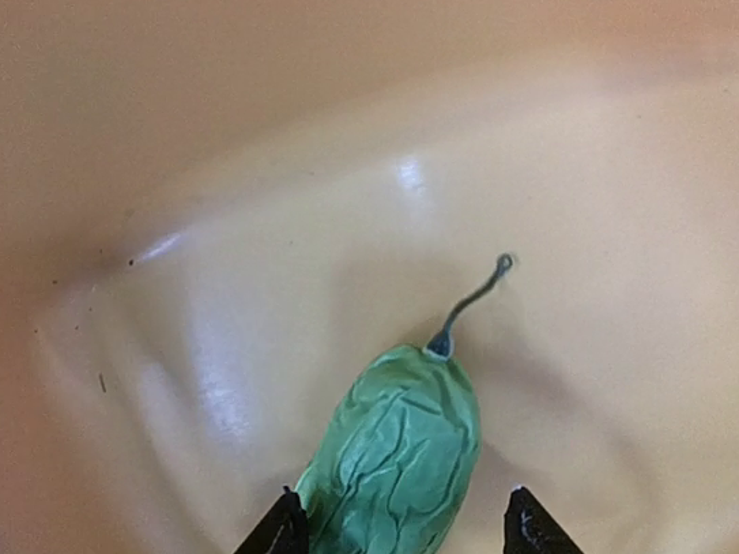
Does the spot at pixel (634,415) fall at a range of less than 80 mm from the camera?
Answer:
No.
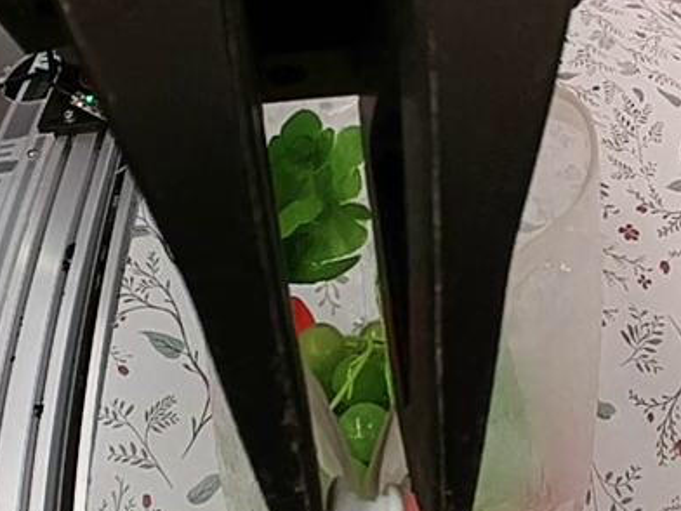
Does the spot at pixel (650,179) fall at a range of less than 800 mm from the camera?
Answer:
Yes.
